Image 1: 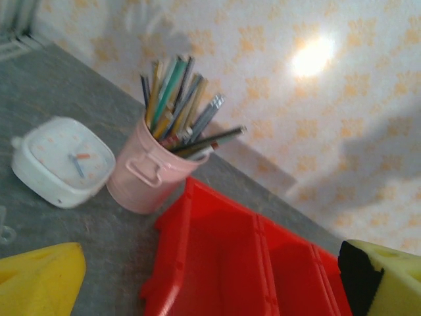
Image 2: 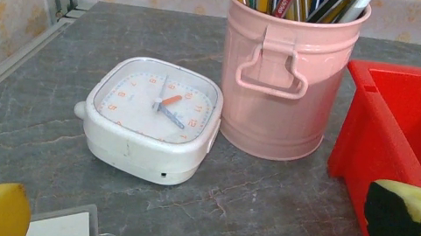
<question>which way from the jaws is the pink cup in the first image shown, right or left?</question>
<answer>Left.</answer>
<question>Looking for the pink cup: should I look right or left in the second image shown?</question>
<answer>Right.</answer>
